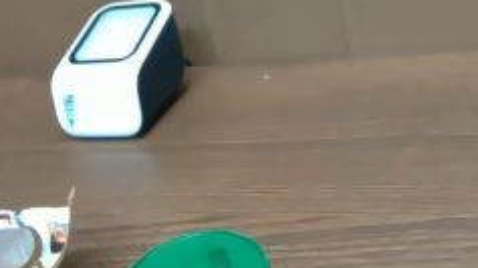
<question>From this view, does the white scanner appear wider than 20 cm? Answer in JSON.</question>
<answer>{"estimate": false}</answer>
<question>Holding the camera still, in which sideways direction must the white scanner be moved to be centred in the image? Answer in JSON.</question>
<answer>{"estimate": "right"}</answer>
